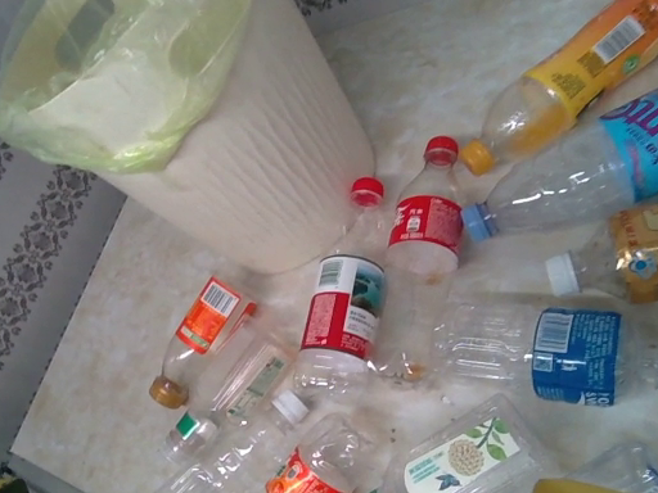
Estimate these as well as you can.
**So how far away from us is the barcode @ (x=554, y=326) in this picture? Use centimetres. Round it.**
33 cm.

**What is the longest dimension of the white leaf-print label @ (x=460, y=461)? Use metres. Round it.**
0.08 m.

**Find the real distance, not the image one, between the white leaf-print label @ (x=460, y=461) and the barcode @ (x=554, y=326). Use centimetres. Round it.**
11 cm.

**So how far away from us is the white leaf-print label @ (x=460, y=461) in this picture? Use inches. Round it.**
13 in.

